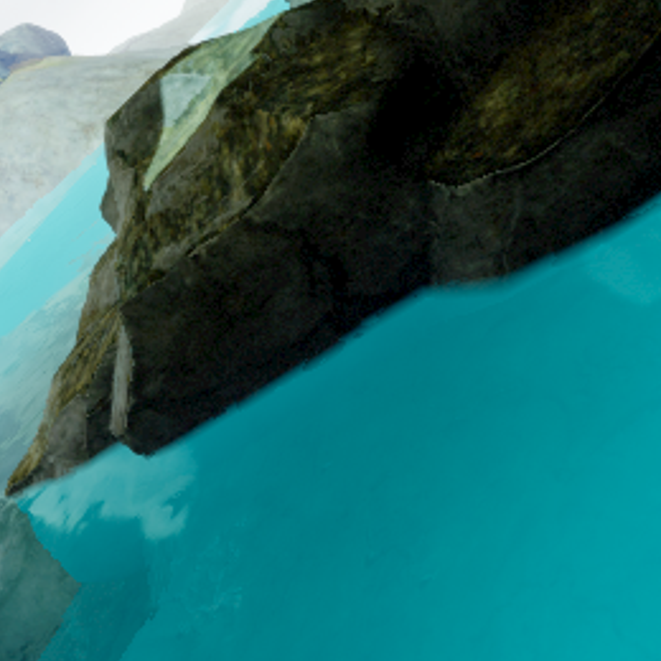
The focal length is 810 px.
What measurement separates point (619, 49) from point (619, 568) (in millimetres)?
2735

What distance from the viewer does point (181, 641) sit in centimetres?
546

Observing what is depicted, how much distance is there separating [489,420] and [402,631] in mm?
1371

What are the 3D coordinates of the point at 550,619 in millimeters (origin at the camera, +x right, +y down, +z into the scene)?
(994, 1289, 3572)

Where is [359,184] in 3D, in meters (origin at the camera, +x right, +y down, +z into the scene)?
(0.21, -0.95, 5.26)

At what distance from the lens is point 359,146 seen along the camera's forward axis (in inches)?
203

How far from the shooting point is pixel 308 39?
6.21 m

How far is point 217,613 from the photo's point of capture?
213 inches

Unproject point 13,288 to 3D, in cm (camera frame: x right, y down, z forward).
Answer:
(-1630, -223, 4431)

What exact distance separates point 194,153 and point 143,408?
6.55 feet

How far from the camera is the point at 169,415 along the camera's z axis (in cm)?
653

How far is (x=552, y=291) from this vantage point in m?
5.41

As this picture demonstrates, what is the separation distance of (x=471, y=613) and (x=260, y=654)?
1.48 meters

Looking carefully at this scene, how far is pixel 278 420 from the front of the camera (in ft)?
21.9

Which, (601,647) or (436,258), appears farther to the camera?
(436,258)

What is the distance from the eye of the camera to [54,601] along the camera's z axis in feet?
84.4

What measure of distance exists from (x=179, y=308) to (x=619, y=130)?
323 centimetres

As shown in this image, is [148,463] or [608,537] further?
[148,463]

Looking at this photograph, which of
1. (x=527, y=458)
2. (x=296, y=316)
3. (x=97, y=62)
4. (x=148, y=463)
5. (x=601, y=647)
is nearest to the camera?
(x=601, y=647)

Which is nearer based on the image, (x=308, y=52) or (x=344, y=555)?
(x=344, y=555)

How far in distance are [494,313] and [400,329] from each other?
27.3 inches

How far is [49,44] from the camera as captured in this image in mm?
61230

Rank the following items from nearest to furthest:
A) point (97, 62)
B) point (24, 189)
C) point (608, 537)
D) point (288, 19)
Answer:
point (608, 537) < point (288, 19) < point (24, 189) < point (97, 62)
